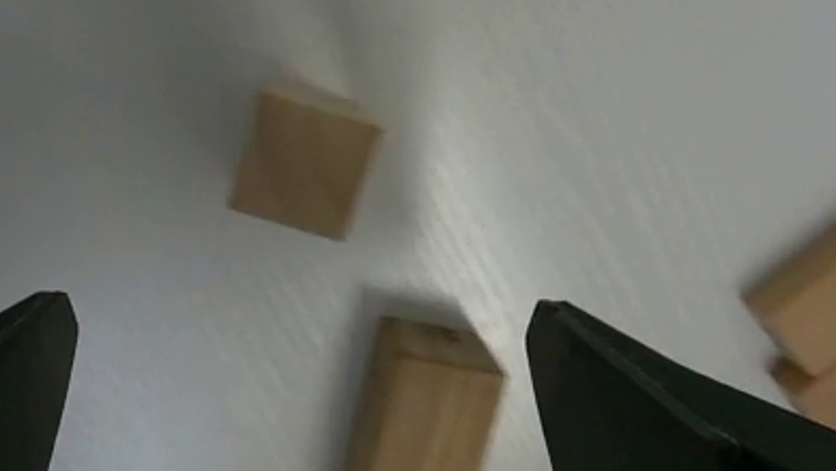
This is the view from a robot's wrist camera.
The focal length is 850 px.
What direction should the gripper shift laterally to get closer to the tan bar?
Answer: right
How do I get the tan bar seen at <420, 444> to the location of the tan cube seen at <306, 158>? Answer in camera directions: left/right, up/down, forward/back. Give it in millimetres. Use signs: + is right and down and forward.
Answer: [-29, -72, -17]
